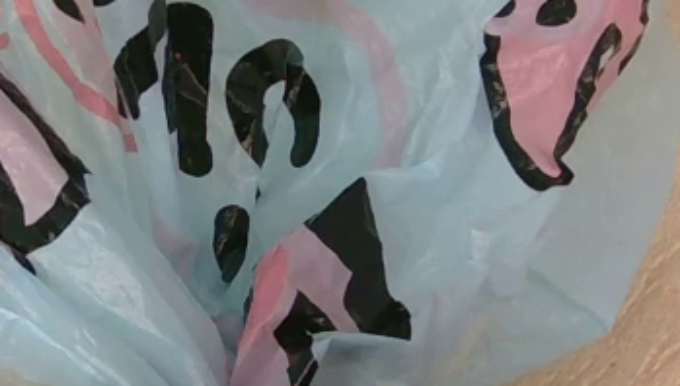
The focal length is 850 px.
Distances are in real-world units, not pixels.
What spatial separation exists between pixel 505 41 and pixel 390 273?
0.105ft

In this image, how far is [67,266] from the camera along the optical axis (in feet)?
0.283

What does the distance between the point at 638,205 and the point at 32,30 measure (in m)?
0.118

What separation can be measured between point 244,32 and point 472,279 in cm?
5.4

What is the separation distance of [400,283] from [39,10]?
5.4cm

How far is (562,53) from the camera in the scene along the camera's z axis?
10.4 cm

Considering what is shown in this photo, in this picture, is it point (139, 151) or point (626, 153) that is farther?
point (626, 153)

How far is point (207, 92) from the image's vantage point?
11.6 centimetres

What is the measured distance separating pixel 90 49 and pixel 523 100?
0.171ft

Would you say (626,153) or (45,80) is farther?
(626,153)

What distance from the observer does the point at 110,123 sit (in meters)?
0.097

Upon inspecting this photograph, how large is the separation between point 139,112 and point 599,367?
11.8cm

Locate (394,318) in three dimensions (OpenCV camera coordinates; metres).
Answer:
(0.006, 0.014, 0.094)

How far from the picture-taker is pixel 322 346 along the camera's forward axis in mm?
88

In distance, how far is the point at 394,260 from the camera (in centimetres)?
9.5

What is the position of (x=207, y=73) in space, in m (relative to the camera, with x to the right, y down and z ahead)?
(-0.019, -0.017, 0.118)

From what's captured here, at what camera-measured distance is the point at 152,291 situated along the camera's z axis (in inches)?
3.42

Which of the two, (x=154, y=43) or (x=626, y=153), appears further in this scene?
(x=626, y=153)

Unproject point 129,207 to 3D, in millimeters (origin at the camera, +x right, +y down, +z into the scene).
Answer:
(-24, 2, 95)

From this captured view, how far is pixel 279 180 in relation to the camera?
11.5 cm

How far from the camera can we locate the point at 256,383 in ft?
0.319
